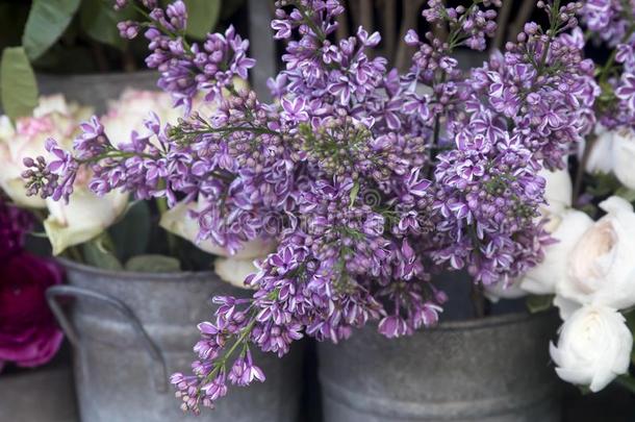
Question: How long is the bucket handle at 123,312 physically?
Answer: around 13.5 centimeters

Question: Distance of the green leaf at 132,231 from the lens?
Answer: around 152.1 centimeters

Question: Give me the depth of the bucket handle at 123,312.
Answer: around 141.1 centimeters

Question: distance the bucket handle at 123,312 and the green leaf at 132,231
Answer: around 13.2 centimeters

